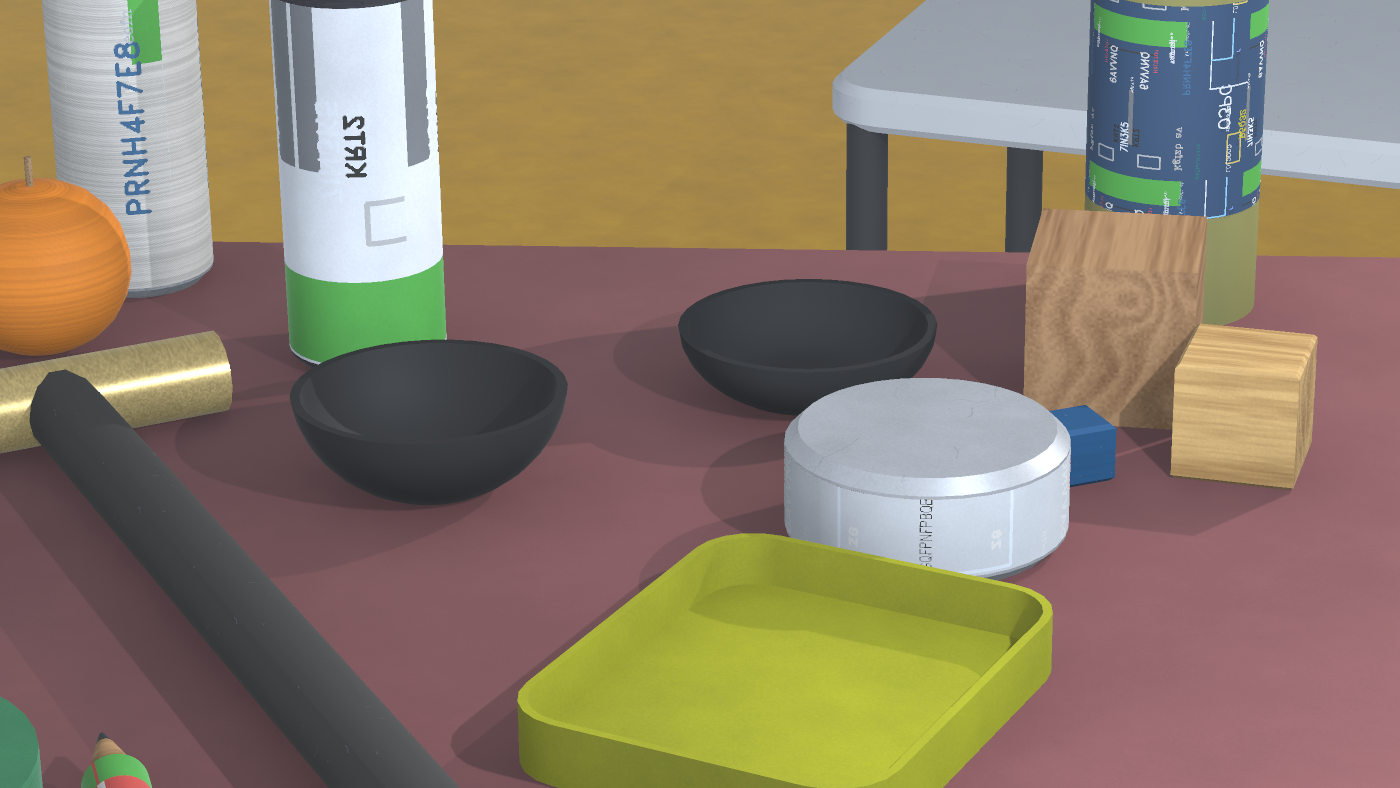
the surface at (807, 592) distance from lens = 40.6 inches
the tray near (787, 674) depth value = 38.8 inches
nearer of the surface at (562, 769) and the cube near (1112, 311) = the surface at (562, 769)
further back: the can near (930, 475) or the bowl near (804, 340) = the bowl
